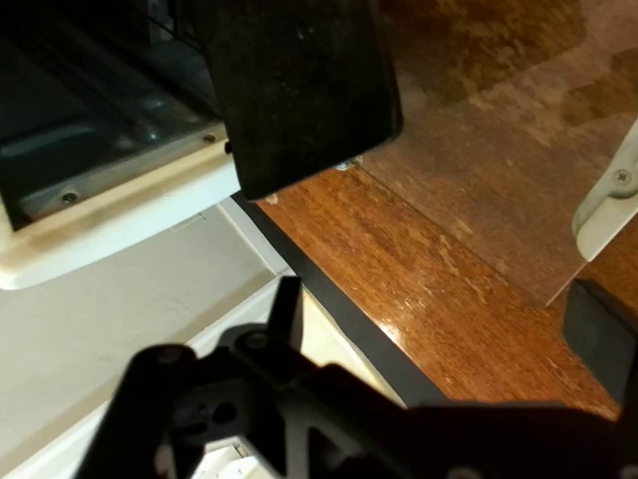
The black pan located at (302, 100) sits 18 cm from the camera.
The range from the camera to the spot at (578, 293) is 15 cm.
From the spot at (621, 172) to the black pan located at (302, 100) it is 12 cm.
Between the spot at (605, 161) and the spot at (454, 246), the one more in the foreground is the spot at (605, 161).
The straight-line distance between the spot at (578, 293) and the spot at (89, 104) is 24 cm.
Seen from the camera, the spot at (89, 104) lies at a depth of 25 cm.
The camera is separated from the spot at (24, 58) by 27 cm.
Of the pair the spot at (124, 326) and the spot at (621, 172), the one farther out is the spot at (124, 326).
